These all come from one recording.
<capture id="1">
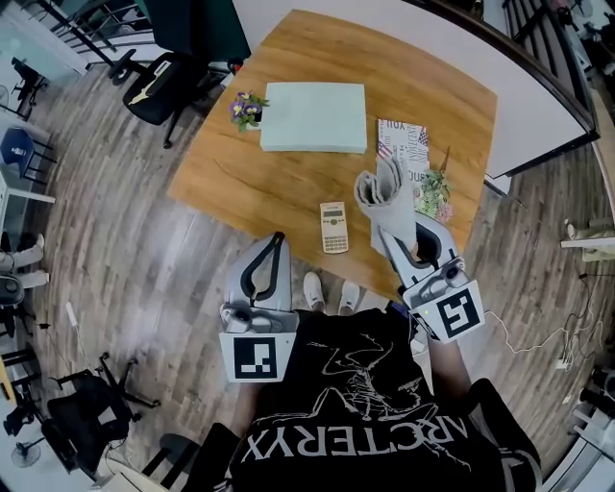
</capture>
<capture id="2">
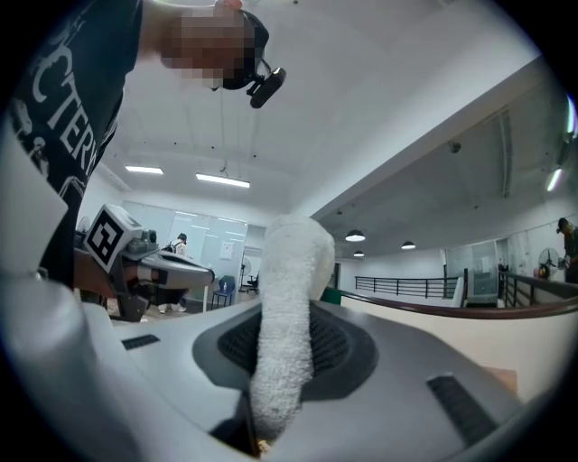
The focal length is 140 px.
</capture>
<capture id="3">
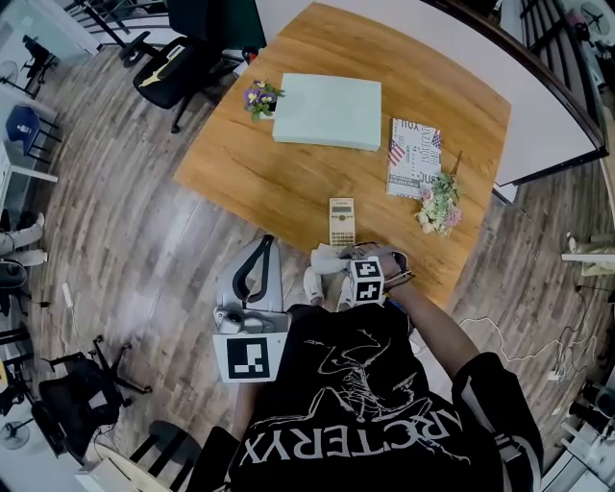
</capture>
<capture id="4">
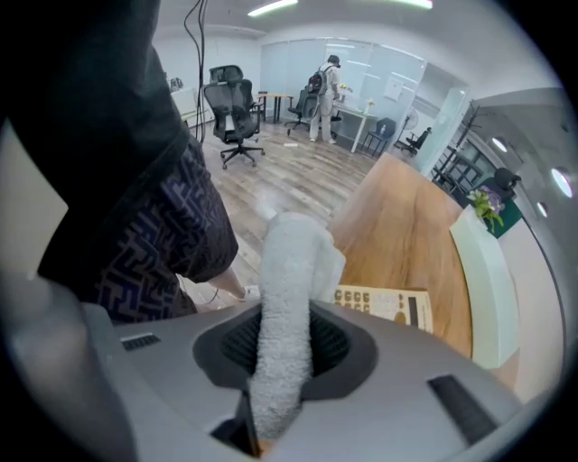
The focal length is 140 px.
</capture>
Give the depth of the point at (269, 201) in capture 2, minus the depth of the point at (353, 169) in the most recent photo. 2.15 m
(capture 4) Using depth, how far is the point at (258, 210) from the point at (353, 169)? 1.55 m
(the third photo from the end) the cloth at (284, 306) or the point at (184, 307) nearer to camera The cloth at (284, 306)
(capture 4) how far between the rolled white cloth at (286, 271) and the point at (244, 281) 0.87 m
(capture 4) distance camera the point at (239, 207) 1.20 m
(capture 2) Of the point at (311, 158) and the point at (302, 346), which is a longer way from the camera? The point at (311, 158)
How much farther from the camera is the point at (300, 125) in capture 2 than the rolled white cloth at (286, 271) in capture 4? 2.05 m
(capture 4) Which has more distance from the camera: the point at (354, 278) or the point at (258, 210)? The point at (258, 210)
